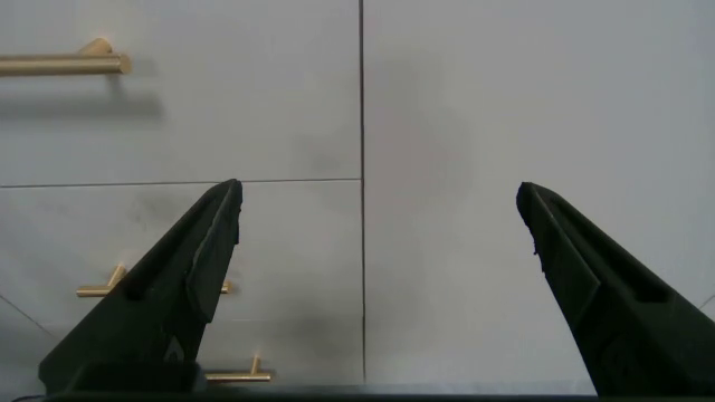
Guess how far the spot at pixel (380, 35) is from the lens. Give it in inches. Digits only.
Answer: 9.4
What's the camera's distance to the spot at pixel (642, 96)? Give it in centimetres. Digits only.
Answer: 28.1
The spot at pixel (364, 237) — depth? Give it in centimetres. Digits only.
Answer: 39.2
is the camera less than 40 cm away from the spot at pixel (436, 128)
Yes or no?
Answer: yes
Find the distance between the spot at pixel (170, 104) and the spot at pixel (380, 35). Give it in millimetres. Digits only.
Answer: 158
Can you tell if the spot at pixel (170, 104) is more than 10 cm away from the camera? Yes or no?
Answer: yes
